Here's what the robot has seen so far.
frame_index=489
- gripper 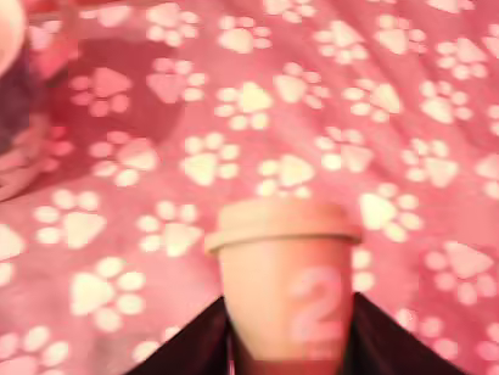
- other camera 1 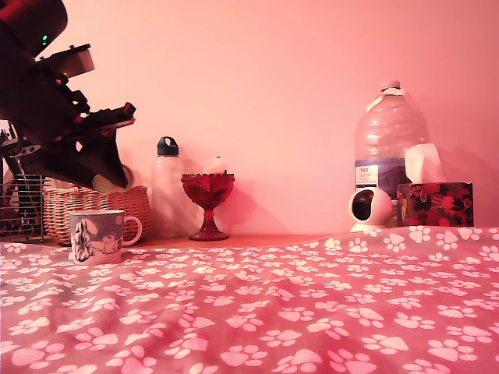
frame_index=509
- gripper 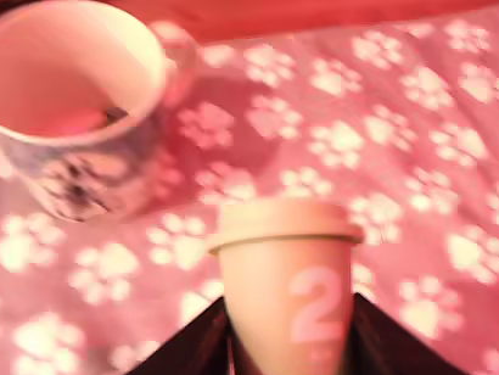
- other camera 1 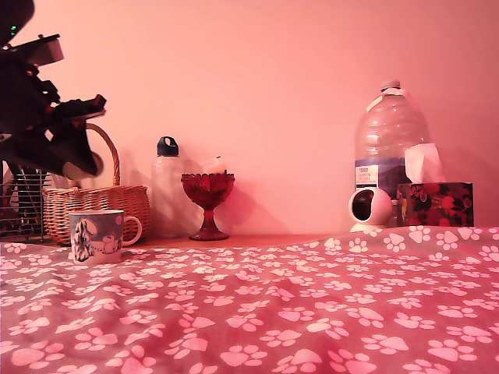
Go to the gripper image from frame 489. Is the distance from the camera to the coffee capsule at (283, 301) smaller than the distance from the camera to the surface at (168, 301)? yes
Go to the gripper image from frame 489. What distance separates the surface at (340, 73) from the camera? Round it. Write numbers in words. thirty-three centimetres
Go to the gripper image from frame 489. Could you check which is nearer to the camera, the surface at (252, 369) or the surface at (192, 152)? the surface at (252, 369)
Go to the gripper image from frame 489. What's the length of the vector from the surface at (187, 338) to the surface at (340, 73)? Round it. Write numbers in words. twenty-five centimetres
